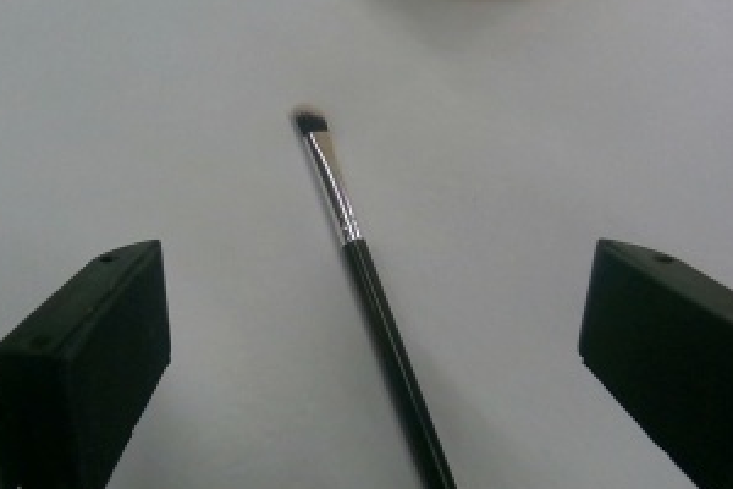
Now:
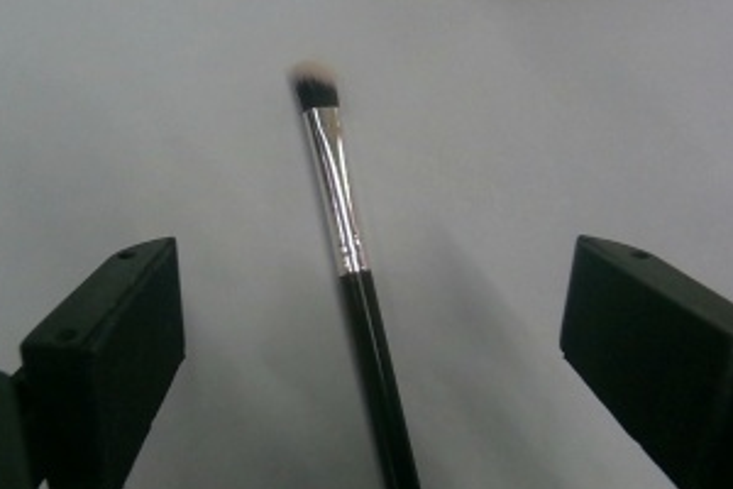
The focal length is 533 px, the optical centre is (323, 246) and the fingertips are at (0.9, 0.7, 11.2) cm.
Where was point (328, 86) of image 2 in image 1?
[320, 118]
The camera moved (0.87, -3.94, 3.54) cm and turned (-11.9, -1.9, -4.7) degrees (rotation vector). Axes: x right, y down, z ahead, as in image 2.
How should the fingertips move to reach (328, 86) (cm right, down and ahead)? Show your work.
Match in image 1: (320, 118)
Lens distortion: small
Without the rotation = (320, 118) rotated by (11.9, 1.9, 4.7) degrees = (354, -6)
Disparity in y = -6 - 86 = -92 px
Pixels from centre = -6 - 246 = -252 px
Depth = (focal length * move down - pixels from centre * move ahead) / disparity = (533 * (-3.94) - (-252) * 3.54) / (-92) = (-2100.02 - (-892.08)) / (-92) = -1207.94 / (-92) = 13.1 cm
Right of the camera = (x - centre x) * depth / focal length = (328 - 323) * 13.1 / 533 = 0.1 cm
Down from the camera = (y - centre y) * depth / focal length = (86 - 246) * 13.1 / 533 = -3.9 cm
Offset = (right, down, depth) - fingertips = (0.1, -3.9, 13.1) - (0.9, 0.7, 11.2) = (-0.8, -4.6, 1.9) cm
Would closing now pinch that exact spot? no
